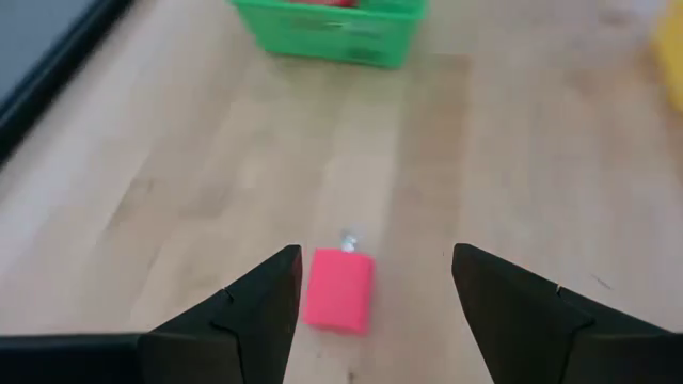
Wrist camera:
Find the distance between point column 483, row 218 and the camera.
22.4cm.
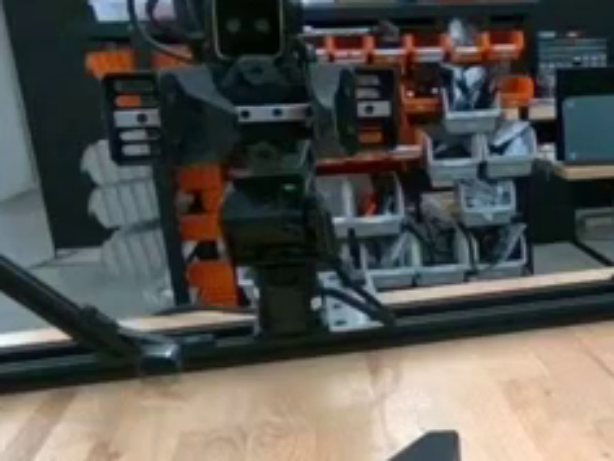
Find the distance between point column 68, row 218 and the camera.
434.9cm.
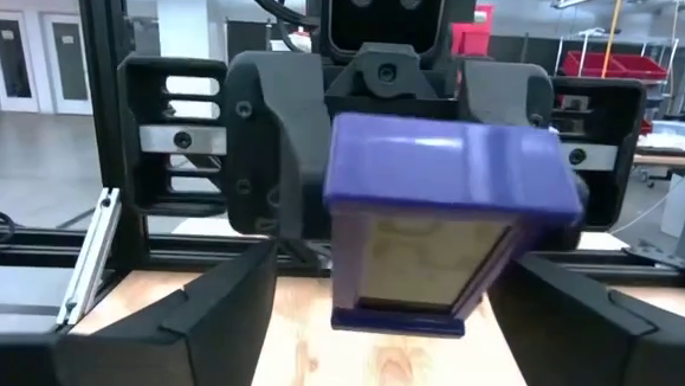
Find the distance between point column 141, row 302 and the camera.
40.8cm.
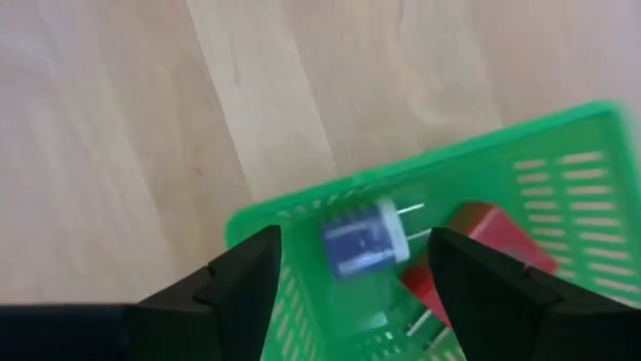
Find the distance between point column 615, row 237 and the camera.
13.2cm.
